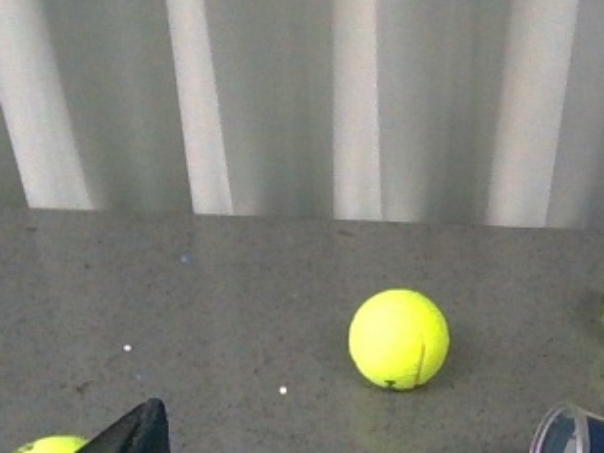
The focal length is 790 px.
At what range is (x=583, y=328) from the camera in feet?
1.920

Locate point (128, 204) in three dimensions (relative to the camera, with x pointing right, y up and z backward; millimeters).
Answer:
(-169, 20, -811)

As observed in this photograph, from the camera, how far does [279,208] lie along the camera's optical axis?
0.784m

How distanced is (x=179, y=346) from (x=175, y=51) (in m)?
0.262

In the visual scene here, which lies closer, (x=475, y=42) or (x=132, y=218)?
(x=475, y=42)

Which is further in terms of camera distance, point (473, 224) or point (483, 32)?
point (473, 224)

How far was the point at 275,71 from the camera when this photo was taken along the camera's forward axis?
71.7 centimetres

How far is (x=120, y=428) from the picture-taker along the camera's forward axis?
94 millimetres

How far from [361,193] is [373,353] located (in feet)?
0.855

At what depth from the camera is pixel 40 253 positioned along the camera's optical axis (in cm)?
71.0

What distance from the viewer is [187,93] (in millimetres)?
711

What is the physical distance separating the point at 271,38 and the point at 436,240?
0.231 meters

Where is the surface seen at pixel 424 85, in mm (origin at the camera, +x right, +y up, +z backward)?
(108, 123, -685)

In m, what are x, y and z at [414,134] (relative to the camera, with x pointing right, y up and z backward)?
(0.103, 0.083, -0.704)

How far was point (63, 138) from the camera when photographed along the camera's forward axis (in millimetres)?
750

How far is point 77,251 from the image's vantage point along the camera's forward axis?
0.712m

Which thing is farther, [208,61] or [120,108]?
[120,108]

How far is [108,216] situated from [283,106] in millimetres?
195

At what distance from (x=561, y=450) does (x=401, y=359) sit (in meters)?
0.148

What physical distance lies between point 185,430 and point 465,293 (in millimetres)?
258

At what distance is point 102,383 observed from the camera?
1.804 feet
